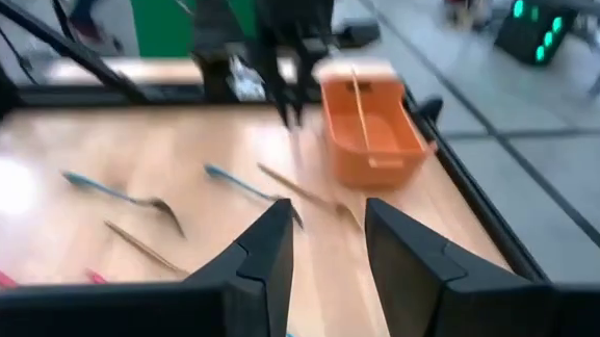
Is distance camera to the gold utensil located at 310,196 smaller than 30 centimetres?
no
From the viewpoint of this shot, is the spot at 271,197 under 20 centimetres away?
no
Depth estimate for the spot at 227,189, please. No need to be exact.
47 centimetres
Using depth, how far is the spot at 271,197 from the gold utensil located at 310,196? No need to be exact.
5 centimetres
Give me the depth of the spot at 512,10. No need to be exact.
306 centimetres
What's the camera's distance to the spot at 314,93? No need to be exact.
65 centimetres
what is distance of the spot at 323,131 to the camera
No need to be exact.
59 centimetres
what depth is the spot at 488,110 at
No need to be exact.
244 centimetres
